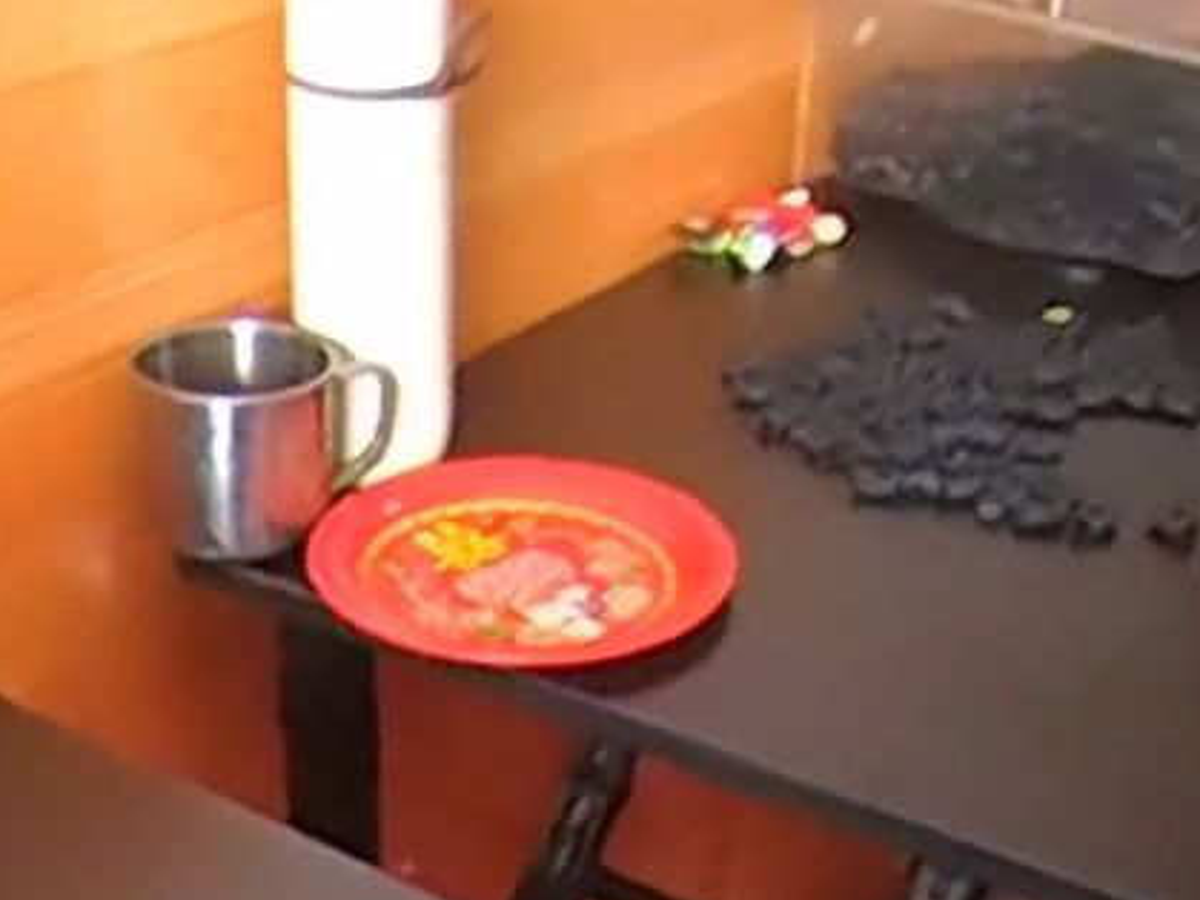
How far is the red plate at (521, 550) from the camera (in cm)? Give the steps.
Opposite edges: (303, 561), (739, 561)
Real size ≈ 18.2 cm
Size in the image = 739 - 303 = 436 px
Focal length ≈ 2120 px
Depth = focal length · real size / size in the image = 2120 · 18.2 / 436 = 88.5 cm
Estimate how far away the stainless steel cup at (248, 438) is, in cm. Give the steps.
Opposite edges: (138, 431), (393, 431)
Real size ≈ 10.7 cm
Size in the image = 393 - 138 = 255 px
Depth = focal length · real size / size in the image = 2120 · 10.7 / 255 = 89.0 cm
